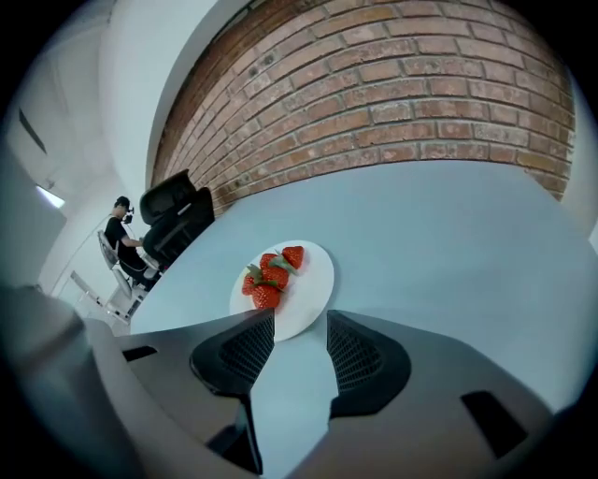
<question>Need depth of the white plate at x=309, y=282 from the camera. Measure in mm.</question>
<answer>164 millimetres</answer>
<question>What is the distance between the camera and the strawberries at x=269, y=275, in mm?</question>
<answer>166 millimetres</answer>
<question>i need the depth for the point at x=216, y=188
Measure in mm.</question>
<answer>802 millimetres</answer>
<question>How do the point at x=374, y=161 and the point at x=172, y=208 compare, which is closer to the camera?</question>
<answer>the point at x=374, y=161</answer>
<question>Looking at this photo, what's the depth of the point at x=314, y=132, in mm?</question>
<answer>391 millimetres</answer>
